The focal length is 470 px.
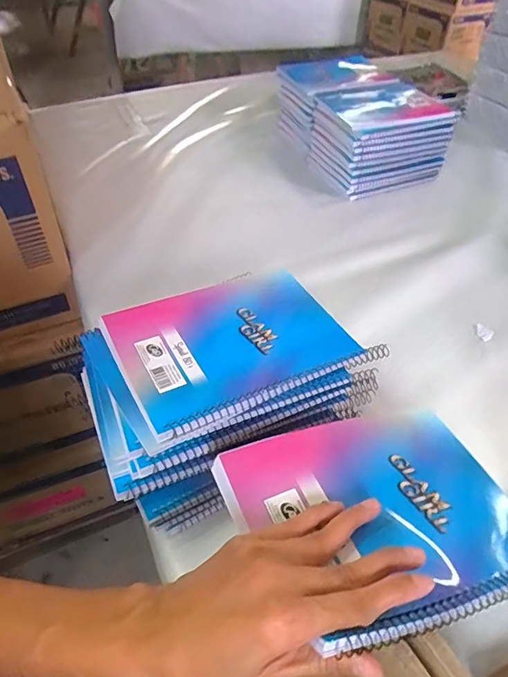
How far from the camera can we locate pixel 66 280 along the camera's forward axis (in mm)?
695

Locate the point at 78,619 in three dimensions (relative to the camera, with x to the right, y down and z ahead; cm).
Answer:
(-9.5, 15.2, 25.7)

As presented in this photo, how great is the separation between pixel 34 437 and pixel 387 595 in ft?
2.54

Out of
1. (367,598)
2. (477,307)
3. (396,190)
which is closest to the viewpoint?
(367,598)

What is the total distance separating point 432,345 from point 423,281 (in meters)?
0.13

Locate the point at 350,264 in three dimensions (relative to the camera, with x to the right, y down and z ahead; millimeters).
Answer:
(147, -113, 723)

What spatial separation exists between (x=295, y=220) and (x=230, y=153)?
0.28 m

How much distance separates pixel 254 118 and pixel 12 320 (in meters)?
0.74

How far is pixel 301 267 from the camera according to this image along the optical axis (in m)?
0.71

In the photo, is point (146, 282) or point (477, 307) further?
point (146, 282)

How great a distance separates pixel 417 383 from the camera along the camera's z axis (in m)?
0.55

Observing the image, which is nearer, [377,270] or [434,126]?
[377,270]

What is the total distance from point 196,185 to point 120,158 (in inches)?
11.59

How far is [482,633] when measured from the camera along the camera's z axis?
363mm

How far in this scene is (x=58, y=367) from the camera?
765 millimetres

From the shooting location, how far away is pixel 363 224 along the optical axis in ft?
2.63

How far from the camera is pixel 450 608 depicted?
0.27 meters

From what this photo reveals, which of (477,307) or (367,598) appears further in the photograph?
(477,307)

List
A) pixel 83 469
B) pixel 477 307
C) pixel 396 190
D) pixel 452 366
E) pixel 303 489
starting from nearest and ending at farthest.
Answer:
pixel 303 489
pixel 452 366
pixel 477 307
pixel 396 190
pixel 83 469

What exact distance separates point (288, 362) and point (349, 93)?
2.309 ft

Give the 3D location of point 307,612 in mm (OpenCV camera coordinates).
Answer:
(26, 132, 229)

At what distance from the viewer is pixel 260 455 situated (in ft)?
1.12

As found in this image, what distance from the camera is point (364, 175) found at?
82.9 centimetres
